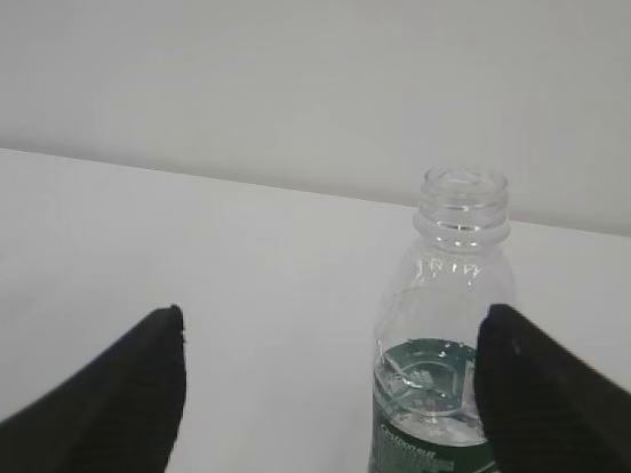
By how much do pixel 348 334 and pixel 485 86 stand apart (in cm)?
25.1

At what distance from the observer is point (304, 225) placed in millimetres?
514

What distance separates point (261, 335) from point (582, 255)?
274 mm

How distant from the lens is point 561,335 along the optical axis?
379mm

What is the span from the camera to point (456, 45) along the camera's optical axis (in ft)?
1.530

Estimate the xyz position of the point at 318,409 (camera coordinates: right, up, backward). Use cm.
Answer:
(0.2, -9.9, -32.9)

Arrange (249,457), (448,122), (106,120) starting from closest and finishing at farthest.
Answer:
(249,457) → (448,122) → (106,120)

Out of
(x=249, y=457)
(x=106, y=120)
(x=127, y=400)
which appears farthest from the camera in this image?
(x=106, y=120)

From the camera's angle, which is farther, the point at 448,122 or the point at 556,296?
the point at 448,122

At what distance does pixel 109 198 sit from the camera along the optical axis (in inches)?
22.31

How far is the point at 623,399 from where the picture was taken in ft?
0.258

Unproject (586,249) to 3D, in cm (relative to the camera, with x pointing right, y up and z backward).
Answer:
(23.0, -1.1, -47.2)

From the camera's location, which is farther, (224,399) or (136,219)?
(136,219)

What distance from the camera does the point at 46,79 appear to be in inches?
23.70

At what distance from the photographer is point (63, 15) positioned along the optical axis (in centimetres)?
55.6

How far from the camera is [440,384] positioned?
20.7 centimetres

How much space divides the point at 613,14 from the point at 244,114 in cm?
33.4

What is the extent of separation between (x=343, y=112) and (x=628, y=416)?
47.4 cm

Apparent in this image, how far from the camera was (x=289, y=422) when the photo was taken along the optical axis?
0.322 metres

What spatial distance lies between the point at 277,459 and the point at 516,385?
9.12 inches

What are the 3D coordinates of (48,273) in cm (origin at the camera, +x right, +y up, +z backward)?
(-20.9, -2.9, -45.3)

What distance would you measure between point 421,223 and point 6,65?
22.77 inches

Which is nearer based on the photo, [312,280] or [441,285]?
[441,285]
